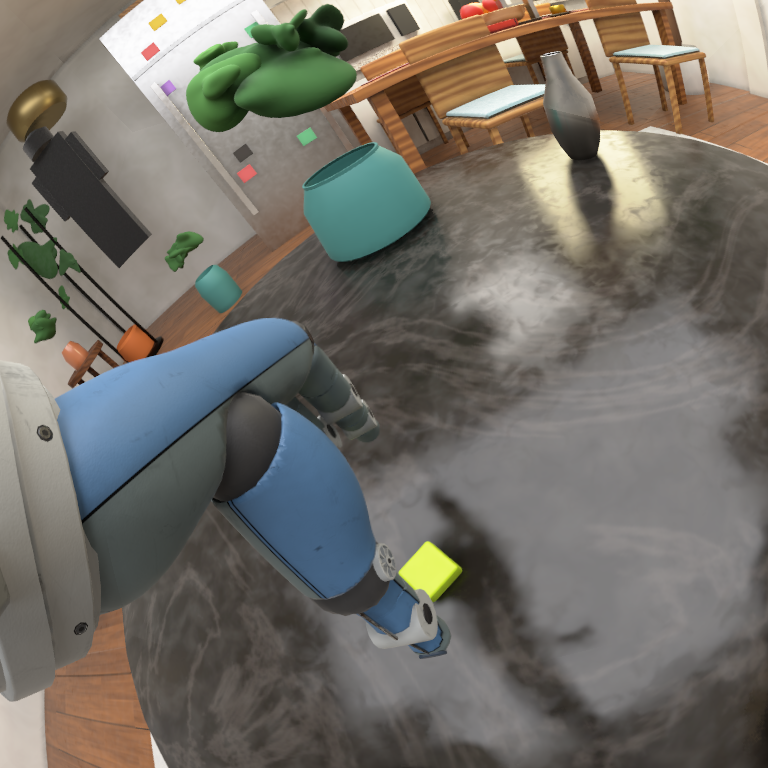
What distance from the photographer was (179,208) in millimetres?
3164

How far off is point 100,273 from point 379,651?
4.637m

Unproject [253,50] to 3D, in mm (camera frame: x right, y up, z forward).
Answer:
(-236, 604, 452)

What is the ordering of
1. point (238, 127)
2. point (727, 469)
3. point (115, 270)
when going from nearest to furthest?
1. point (727, 469)
2. point (238, 127)
3. point (115, 270)

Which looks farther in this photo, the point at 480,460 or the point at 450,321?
the point at 450,321

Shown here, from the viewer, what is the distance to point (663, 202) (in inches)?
16.37

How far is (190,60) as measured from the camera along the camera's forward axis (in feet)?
5.394

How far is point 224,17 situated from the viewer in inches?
59.04

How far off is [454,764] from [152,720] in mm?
431

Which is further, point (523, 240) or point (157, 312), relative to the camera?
point (157, 312)

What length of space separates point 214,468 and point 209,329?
8.758ft

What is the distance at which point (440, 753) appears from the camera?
187mm

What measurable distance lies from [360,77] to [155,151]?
7.100 feet

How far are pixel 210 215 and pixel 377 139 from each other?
1960mm

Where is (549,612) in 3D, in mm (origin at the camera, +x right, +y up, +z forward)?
(127, -176, 230)

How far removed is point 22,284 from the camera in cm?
243.2

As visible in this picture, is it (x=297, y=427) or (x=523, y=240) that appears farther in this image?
(x=523, y=240)

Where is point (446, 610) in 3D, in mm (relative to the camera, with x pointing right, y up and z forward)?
(53, -190, 270)

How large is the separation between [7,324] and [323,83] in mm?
3744

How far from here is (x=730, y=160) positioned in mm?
384

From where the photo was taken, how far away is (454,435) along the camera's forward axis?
0.378 metres

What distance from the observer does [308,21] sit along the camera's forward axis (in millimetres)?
445

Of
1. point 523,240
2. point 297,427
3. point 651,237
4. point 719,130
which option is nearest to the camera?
point 297,427
